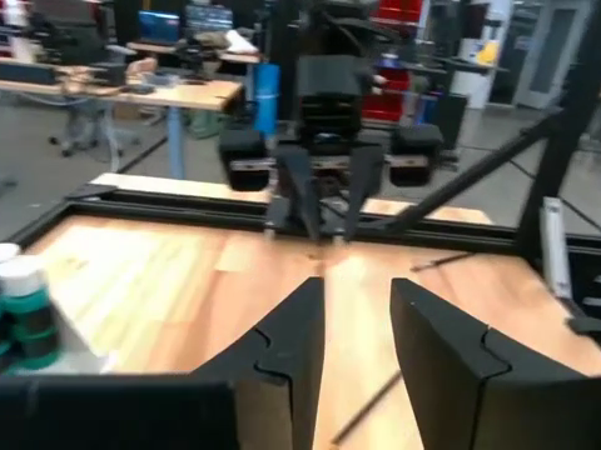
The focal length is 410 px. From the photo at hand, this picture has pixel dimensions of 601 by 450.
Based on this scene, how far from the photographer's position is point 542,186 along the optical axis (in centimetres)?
59.2

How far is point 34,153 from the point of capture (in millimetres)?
3268

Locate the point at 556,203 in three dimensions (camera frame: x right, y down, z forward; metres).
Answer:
(0.390, -0.033, 0.594)

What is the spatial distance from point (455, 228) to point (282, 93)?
377.2 centimetres

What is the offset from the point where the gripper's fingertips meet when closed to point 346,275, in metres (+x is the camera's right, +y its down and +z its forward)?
(0.047, 0.050, 0.446)

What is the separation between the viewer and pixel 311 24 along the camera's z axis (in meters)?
0.34

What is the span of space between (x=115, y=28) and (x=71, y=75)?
256.6cm

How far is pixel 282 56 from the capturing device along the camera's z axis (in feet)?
13.73

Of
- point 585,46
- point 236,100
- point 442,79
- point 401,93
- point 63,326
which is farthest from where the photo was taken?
point 401,93

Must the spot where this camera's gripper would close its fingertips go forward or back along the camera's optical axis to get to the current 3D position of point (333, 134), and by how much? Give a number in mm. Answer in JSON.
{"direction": "forward", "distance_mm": 241}

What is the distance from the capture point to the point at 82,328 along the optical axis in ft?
1.40

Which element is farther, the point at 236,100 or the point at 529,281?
the point at 236,100

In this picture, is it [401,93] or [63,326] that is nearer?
[63,326]

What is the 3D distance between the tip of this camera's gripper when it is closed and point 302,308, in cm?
2.8

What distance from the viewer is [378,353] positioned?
42.5cm

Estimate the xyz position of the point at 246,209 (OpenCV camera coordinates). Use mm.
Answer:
(-90, -26, 687)

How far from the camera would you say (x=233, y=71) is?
376.5 centimetres

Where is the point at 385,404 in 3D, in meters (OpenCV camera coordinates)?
(0.078, 0.165, 0.365)

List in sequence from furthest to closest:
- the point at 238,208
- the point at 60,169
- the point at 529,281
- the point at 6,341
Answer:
the point at 60,169 > the point at 238,208 > the point at 529,281 > the point at 6,341

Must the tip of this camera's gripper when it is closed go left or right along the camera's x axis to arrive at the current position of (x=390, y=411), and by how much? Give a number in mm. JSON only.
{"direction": "right", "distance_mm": 65}

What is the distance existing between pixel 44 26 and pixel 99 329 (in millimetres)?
2580

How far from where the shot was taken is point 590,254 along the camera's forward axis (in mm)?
635

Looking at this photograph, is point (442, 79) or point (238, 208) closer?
point (238, 208)

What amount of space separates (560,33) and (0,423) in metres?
5.60

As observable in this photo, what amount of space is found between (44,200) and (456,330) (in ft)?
9.78

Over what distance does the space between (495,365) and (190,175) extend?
309.8 centimetres

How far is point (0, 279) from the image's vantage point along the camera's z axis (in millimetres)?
331
